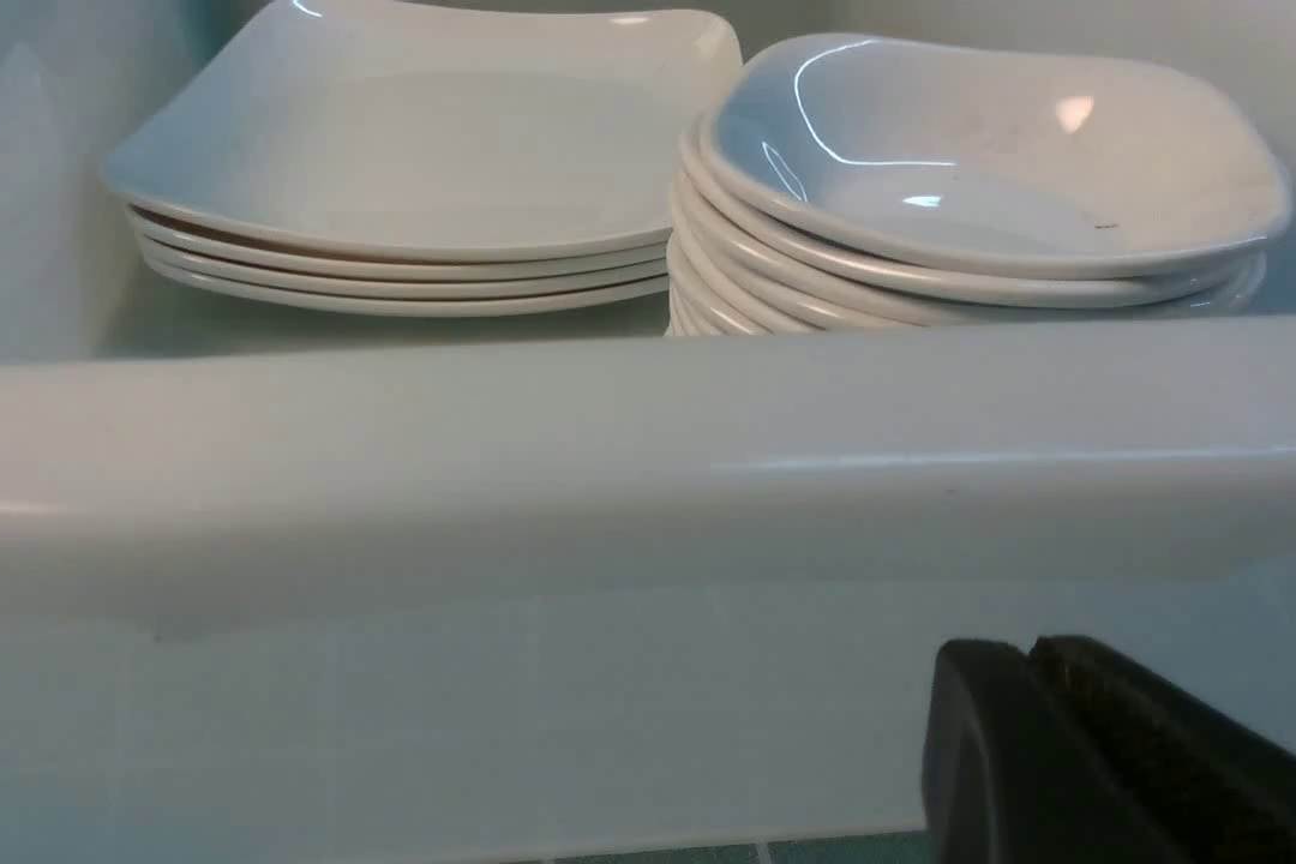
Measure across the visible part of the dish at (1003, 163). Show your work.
True size: about 12.5 cm
Opposite edges: (703, 133), (1289, 189)
Size in the image = sqrt((1289 - 703)^2 + (189 - 133)^2) = 589 px
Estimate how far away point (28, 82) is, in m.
0.353
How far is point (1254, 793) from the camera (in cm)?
8.4
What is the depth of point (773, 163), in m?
0.257
